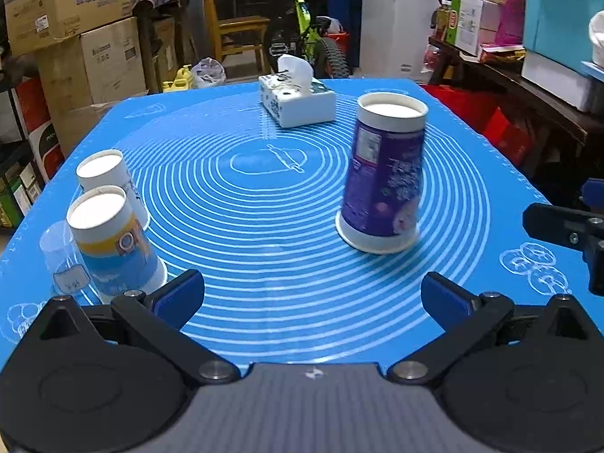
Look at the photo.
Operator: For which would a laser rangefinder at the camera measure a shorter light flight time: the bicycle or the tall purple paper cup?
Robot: the tall purple paper cup
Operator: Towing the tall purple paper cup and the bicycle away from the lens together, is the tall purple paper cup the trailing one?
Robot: yes
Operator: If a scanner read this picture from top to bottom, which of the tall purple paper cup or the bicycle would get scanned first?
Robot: the bicycle
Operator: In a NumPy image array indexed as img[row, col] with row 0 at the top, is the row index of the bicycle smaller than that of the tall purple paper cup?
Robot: yes
